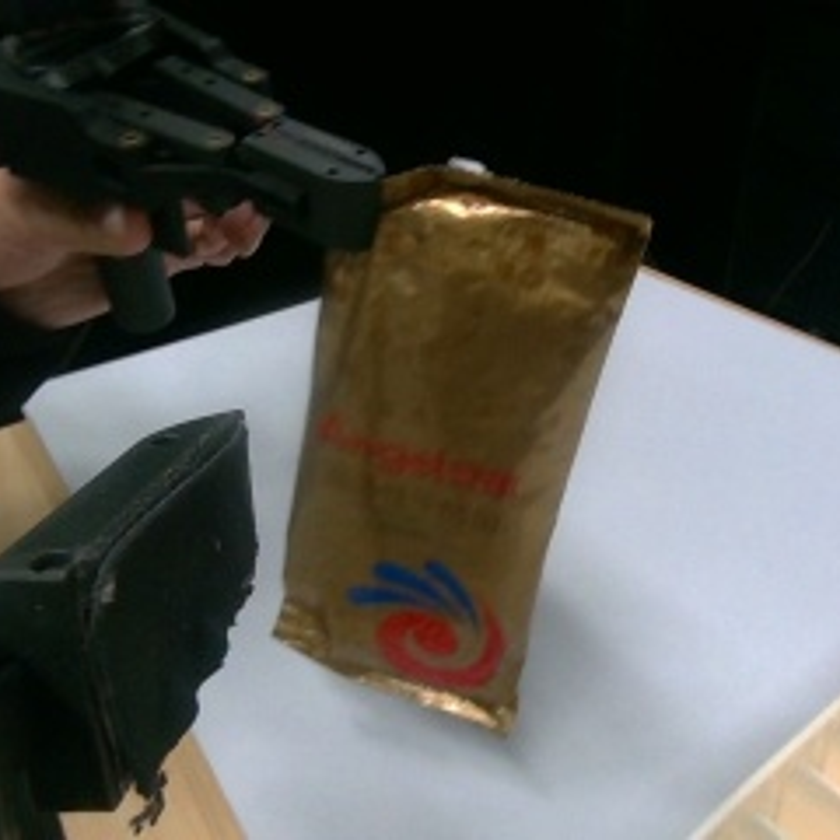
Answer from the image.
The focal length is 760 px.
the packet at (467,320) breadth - 8.1 cm.
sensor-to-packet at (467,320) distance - 20.3 cm.
